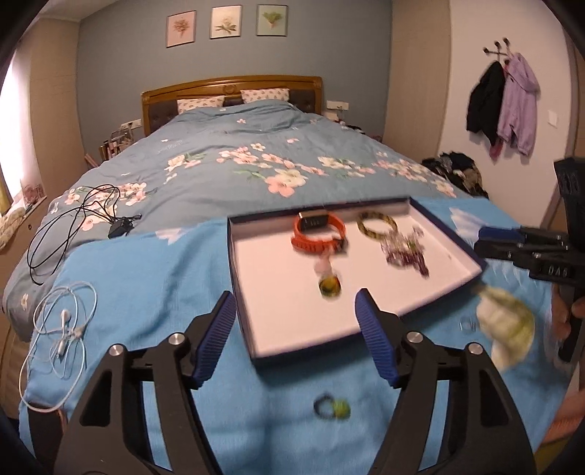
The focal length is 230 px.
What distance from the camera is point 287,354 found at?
0.463 ft

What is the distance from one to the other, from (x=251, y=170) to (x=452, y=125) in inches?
73.73

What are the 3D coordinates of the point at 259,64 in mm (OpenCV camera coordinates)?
(-345, -1657, 1691)

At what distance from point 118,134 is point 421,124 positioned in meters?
3.12

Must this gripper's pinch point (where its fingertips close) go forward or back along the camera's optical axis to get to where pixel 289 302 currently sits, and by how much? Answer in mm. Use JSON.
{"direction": "forward", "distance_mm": 79}

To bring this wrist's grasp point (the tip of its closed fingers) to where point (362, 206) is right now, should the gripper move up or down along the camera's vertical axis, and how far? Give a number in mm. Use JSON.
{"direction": "up", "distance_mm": 79}

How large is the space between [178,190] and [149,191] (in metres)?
0.20

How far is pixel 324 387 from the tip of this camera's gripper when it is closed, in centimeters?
8.4

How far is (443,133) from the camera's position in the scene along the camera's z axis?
5.100ft

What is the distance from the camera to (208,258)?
0.819ft

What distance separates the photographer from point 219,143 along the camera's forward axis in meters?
0.81

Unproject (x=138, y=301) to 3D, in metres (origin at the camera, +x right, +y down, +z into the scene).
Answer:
(-0.163, 0.069, 0.186)

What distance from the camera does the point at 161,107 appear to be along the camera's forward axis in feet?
5.26

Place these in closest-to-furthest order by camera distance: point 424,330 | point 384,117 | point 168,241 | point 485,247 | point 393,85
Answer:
point 485,247 < point 424,330 < point 168,241 < point 393,85 < point 384,117

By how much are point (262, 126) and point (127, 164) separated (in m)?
0.92

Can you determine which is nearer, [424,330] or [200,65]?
[424,330]

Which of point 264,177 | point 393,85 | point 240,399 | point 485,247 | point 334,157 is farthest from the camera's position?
point 393,85

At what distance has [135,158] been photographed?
2.833 ft

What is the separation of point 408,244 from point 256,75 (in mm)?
2178

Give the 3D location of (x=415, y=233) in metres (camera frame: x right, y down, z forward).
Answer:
(0.164, -0.003, 0.276)

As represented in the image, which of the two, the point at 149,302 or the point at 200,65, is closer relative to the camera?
the point at 149,302

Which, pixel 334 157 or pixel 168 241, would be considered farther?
pixel 334 157

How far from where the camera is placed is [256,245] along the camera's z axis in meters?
0.28

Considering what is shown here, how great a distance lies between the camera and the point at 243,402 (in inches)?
5.03

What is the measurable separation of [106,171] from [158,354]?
3.854 ft

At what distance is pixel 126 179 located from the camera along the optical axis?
71.3cm

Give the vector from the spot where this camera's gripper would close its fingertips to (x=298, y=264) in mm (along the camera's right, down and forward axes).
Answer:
(4, -2, 121)
